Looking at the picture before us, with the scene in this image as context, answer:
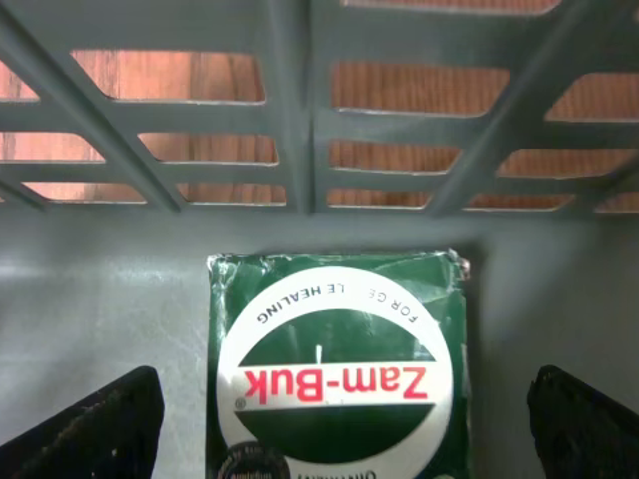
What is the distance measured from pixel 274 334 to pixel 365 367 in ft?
0.07

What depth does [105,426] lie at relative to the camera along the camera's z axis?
80mm

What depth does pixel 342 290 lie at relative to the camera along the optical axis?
0.337ft

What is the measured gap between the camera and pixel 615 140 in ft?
0.25

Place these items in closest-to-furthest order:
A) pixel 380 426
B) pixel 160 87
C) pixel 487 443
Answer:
pixel 380 426 < pixel 487 443 < pixel 160 87

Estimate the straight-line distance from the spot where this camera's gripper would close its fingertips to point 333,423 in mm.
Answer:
8

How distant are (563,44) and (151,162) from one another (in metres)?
0.08

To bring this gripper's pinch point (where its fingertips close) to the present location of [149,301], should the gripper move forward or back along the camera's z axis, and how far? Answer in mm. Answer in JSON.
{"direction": "forward", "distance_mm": 32}

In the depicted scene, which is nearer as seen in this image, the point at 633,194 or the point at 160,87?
the point at 633,194

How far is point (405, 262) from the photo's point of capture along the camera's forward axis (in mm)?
105

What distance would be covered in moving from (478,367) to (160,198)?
100mm

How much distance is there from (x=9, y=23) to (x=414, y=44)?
5.0 centimetres

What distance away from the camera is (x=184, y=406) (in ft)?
0.40

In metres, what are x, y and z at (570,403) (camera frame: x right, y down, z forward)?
(0.044, 0.029, 0.074)

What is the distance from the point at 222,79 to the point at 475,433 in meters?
0.15

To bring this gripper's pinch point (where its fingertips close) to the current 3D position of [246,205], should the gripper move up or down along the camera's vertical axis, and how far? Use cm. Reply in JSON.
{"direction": "up", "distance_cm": 4.3}

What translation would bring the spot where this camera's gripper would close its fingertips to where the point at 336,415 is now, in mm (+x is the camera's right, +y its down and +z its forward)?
(0, 6, 3)

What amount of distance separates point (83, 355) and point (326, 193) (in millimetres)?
84

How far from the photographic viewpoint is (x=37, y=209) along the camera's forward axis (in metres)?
0.12

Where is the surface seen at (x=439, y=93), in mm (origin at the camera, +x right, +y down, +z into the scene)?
(46, -55, 161)

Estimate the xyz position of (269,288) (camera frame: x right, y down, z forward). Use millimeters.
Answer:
(-12, 11, 103)

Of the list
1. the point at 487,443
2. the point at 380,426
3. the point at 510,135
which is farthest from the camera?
the point at 487,443

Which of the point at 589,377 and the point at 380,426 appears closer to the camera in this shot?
the point at 380,426

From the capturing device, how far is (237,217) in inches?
4.87

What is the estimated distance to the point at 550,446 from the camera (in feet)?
0.26

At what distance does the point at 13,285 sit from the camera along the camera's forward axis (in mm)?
128

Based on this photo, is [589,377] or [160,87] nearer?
[589,377]
